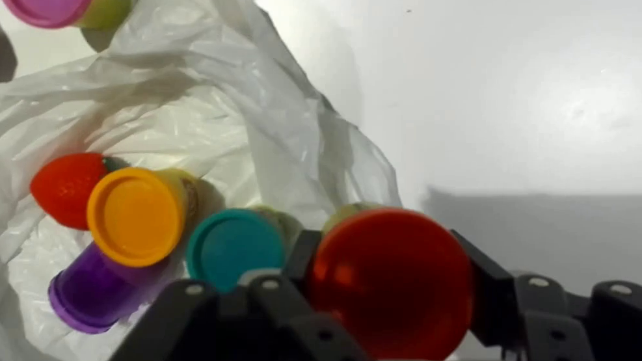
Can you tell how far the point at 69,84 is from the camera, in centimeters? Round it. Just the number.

24

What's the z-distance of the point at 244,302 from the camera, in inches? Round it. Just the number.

5

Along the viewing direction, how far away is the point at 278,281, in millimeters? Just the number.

124

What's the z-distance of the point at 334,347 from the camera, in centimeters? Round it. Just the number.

9

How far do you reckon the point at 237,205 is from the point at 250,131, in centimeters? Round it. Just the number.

5

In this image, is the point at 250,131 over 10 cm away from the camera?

Yes

